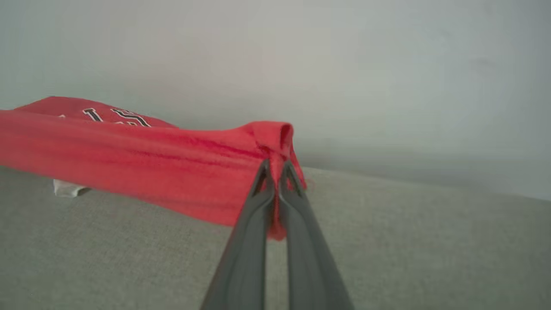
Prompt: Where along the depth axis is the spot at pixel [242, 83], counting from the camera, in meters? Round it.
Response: It's 0.30 m away.

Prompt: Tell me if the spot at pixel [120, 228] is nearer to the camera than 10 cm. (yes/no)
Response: no

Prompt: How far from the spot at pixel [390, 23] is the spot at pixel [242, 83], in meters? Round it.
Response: My estimate is 0.19 m.

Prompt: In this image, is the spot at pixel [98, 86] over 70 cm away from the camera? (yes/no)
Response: no

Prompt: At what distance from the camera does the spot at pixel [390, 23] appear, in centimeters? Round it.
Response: Somewhere near 21 cm.

